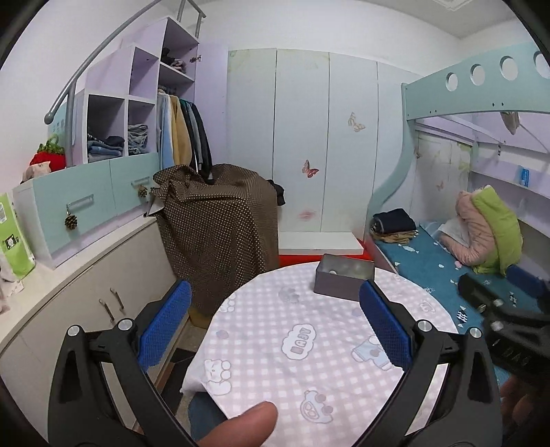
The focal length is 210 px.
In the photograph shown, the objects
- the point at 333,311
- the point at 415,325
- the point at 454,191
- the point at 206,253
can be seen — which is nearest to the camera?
the point at 415,325

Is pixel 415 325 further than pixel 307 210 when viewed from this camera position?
No

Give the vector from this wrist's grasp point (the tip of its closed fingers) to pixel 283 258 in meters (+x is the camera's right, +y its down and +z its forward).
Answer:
(0.055, 0.215, 1.267)

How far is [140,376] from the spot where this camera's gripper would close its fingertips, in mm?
99

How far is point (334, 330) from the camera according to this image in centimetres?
38.4

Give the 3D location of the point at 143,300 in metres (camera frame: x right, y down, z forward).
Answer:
(-0.571, 0.339, 0.735)

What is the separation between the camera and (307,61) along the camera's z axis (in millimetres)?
1241

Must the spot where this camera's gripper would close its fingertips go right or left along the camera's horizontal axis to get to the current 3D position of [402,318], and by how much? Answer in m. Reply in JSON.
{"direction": "right", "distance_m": 0.053}

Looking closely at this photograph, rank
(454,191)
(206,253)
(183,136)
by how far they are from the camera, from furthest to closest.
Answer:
(454,191), (183,136), (206,253)

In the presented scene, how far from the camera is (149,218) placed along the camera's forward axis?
2.811ft

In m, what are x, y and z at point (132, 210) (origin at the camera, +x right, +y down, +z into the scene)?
(-0.660, -0.050, 0.815)

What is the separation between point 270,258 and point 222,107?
1.112 meters

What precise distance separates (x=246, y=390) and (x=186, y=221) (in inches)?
31.02

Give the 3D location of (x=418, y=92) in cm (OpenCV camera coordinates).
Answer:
(101.2, -90.9, 102.3)

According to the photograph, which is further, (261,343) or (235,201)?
(235,201)

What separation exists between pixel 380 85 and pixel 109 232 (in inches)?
77.08

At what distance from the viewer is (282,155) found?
1.510m

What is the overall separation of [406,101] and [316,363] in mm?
1786

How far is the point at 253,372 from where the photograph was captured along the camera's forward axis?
0.292 meters

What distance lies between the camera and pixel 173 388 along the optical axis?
714 millimetres

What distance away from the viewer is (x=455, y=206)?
1217 mm

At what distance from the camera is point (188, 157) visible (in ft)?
3.708

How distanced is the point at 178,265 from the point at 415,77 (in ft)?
7.319

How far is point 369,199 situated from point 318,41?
1348mm

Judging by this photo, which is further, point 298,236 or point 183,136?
point 298,236

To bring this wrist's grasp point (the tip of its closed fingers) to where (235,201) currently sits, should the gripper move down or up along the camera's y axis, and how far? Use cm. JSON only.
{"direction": "up", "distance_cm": 11.7}

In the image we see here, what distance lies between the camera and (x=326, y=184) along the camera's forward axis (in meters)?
1.563
